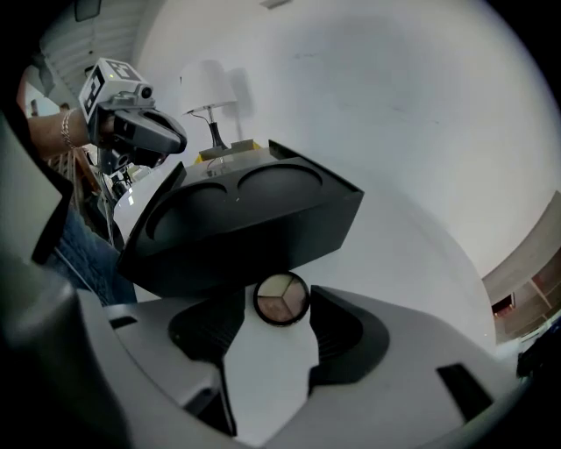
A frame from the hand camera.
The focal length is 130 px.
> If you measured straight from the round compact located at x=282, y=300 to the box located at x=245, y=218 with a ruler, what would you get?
approx. 6.7 centimetres
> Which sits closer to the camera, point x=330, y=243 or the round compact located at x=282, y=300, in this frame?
the round compact located at x=282, y=300
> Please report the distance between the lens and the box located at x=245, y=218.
approx. 9.0 centimetres
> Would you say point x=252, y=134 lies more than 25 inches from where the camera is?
no
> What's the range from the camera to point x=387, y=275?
approx. 12.1 centimetres
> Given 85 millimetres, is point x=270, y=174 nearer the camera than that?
no
